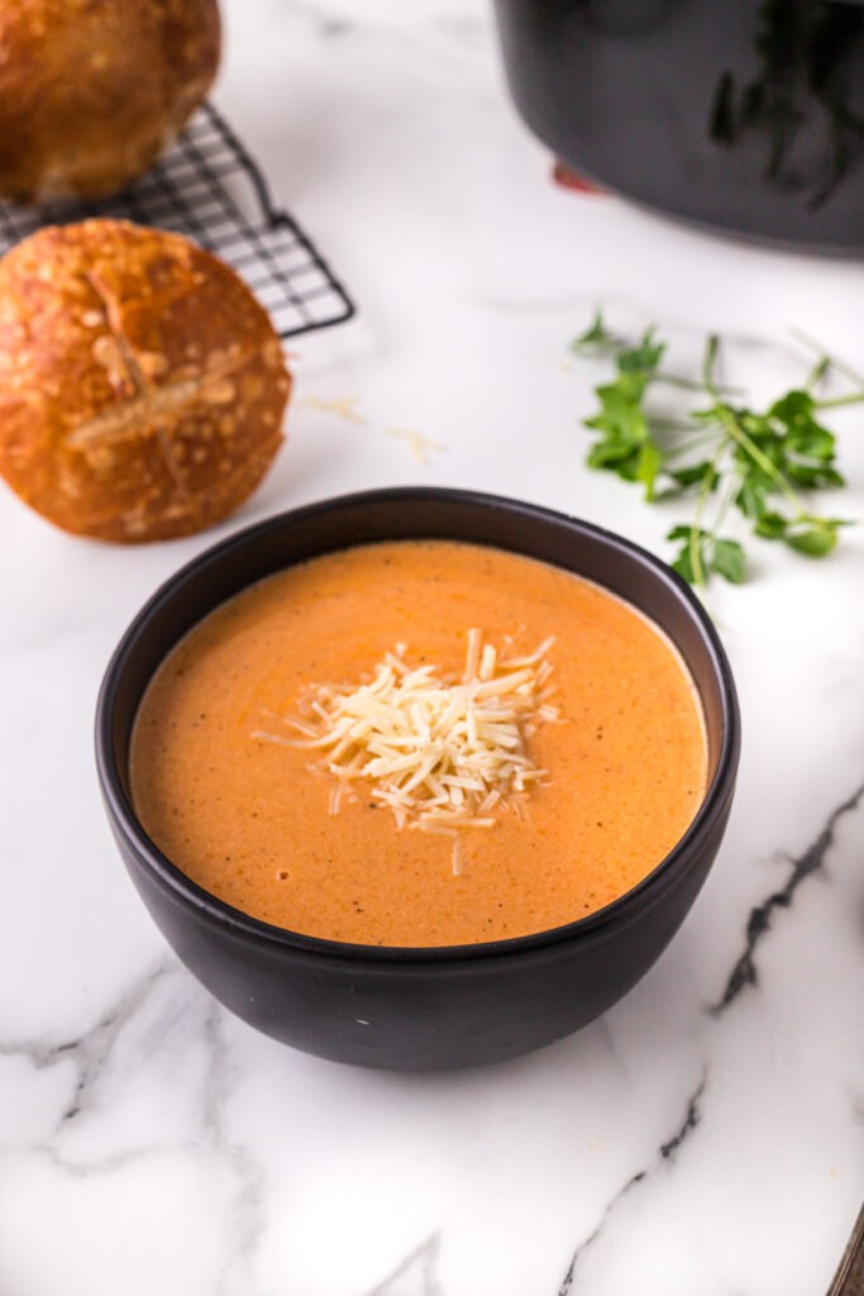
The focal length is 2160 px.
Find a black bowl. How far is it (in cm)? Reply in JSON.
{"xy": [448, 976], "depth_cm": 46.0}
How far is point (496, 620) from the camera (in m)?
0.561
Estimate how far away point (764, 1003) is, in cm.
54.1
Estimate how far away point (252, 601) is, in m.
0.569
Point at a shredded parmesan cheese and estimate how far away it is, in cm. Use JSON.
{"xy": [432, 737], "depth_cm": 51.0}
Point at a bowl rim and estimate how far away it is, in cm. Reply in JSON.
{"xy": [411, 953], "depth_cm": 45.9}
